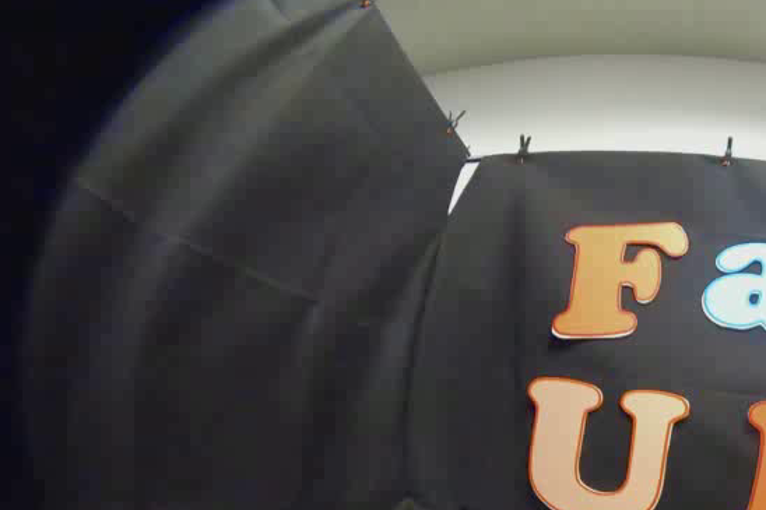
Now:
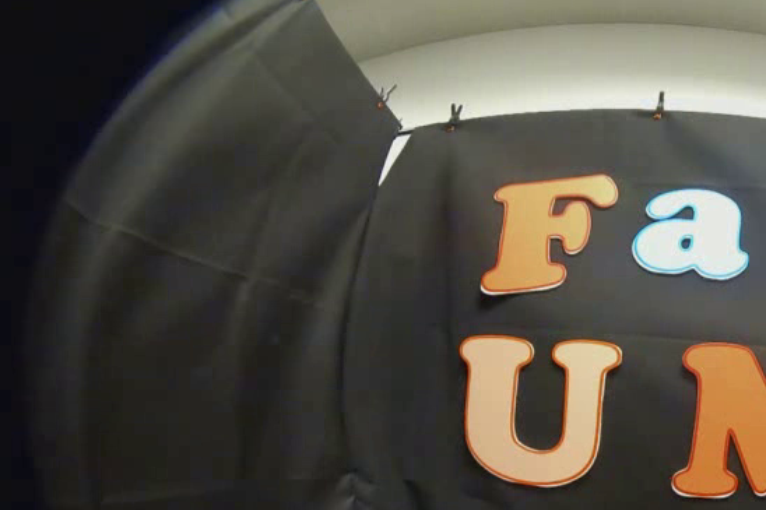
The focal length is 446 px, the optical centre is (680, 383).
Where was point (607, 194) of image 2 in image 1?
[677, 244]
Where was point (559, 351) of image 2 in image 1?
[628, 399]
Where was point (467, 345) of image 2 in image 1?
[536, 386]
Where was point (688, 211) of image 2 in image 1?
[756, 266]
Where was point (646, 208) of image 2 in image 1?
[715, 261]
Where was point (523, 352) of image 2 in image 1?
[592, 398]
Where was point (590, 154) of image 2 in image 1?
[660, 199]
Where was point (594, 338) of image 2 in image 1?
[663, 389]
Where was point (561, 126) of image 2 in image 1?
[632, 169]
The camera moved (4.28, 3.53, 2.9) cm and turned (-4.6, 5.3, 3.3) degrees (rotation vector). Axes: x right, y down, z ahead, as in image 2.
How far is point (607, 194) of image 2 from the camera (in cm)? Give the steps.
Match in image 1: (677, 244)
Lens distortion: too large to triangulate
Depth ≈ 78.2 cm
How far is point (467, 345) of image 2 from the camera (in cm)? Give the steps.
Match in image 1: (536, 386)
Lens distortion: too large to triangulate
Depth ≈ 72.9 cm
